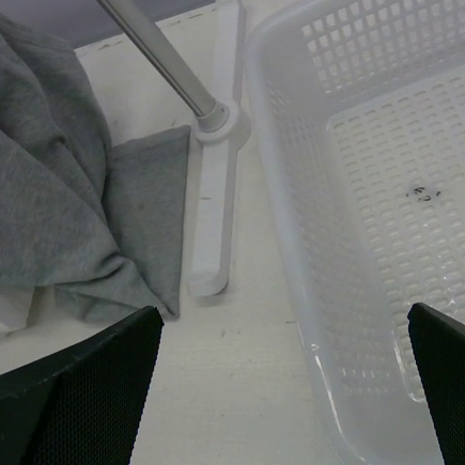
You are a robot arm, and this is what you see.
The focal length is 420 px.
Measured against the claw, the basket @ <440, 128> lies right.
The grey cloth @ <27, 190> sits 30.1 centimeters from the gripper's fingertips.
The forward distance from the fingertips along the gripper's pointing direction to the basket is 23.8 centimeters.
